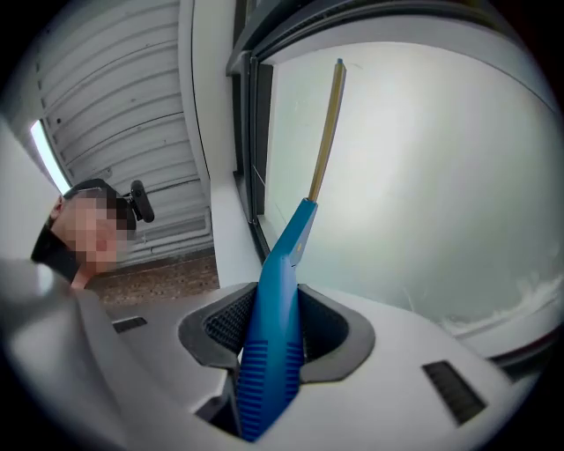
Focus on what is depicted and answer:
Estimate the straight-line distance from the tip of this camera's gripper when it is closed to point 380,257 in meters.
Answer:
0.216

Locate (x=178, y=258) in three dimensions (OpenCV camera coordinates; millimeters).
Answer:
(-1517, 551, 1669)

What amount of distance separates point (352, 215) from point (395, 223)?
0.091 m

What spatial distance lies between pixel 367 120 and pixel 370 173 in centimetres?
9.1

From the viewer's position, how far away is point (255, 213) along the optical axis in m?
0.777

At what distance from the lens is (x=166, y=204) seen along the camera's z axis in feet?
4.757

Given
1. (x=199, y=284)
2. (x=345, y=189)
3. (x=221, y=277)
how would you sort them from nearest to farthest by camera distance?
1. (x=345, y=189)
2. (x=221, y=277)
3. (x=199, y=284)

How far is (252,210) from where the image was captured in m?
0.758

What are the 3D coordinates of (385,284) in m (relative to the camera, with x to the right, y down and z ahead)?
(0.197, 0.117, 0.197)

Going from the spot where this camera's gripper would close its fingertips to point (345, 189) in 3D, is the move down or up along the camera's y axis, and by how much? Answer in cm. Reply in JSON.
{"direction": "up", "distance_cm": 12.0}

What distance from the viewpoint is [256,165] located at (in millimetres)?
605

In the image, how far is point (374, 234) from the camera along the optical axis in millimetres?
213

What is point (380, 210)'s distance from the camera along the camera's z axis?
195mm

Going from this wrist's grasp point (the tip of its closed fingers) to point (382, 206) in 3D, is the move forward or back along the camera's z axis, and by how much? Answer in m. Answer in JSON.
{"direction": "forward", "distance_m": 0.082}

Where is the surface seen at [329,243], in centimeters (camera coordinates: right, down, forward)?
(13.2, 5.9, 34.3)

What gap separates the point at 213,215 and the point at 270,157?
61.5cm

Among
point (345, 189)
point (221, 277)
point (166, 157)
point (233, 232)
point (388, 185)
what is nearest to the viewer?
point (388, 185)

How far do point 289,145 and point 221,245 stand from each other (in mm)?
664

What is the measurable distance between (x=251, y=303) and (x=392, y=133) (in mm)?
272

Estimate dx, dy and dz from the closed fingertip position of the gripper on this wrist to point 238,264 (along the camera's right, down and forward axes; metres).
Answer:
(-0.227, 0.188, 0.602)

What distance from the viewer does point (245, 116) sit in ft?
1.333

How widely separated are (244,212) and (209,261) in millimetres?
1266

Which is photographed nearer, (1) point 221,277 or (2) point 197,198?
(1) point 221,277

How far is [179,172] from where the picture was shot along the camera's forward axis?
1265 millimetres

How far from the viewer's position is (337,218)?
0.298 metres

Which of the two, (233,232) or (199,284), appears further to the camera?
(199,284)

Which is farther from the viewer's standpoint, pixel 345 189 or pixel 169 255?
pixel 169 255
